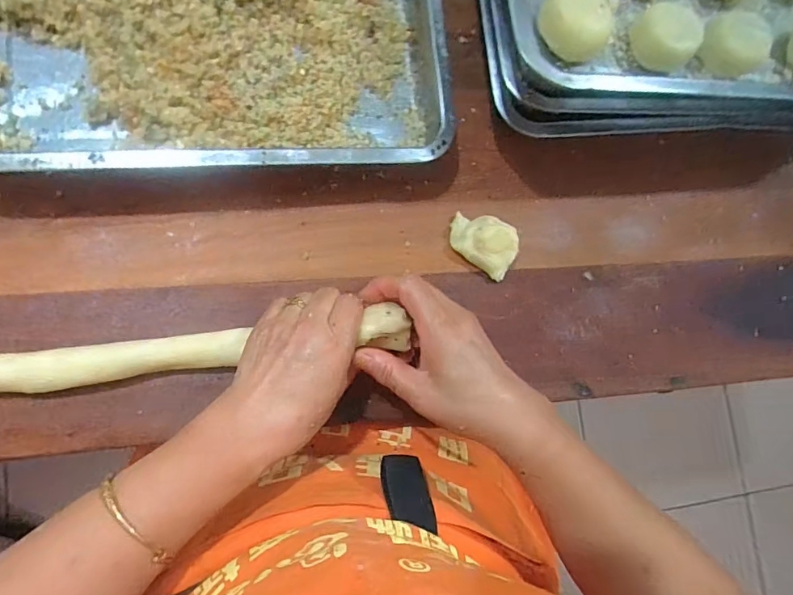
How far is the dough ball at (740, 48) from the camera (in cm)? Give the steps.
Endpoints: (701, 44), (772, 44)
Physical size: about 6.1 cm
Size in the image = 772 - 701 = 71 px
Focal length: about 470 px
Distance from the camera = focal length * physical size / size in the image = 470 * 6.1 / 71 = 40.4 cm
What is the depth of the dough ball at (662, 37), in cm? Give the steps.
Endpoints: (628, 35), (704, 35)
Physical size: about 6.2 cm
Size in the image = 704 - 628 = 76 px
Distance from the camera = focal length * physical size / size in the image = 470 * 6.2 / 76 = 38.3 cm
